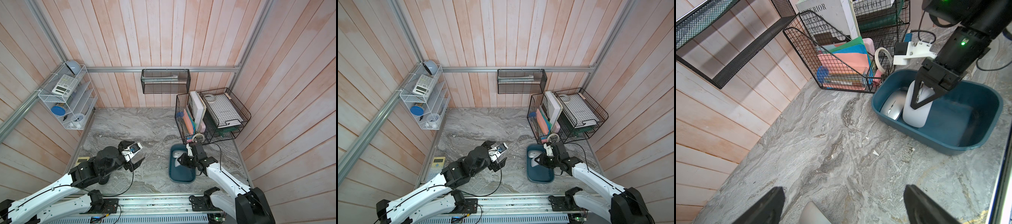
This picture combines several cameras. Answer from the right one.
What do the fingertips have to move, sideways, up/down and forward/back, to reach the grey mouse at [817, 216]? In metres, please.
0.064 m left; 0.246 m down; 0.110 m forward
How far to the left or right of where the gripper is pointing is the box at [931, 141]? In metres, please.
0.182 m right
How should I move, left or right, to get my gripper in line with the silver mouse at [891, 107]?
right
How far forward, along the gripper's axis, is the silver mouse at [891, 107] from the tips of the jaws? In metres, please.
0.280 m
From the fingertips, how far forward (along the gripper axis) is the box at [931, 141]? In metres, please.
0.154 m
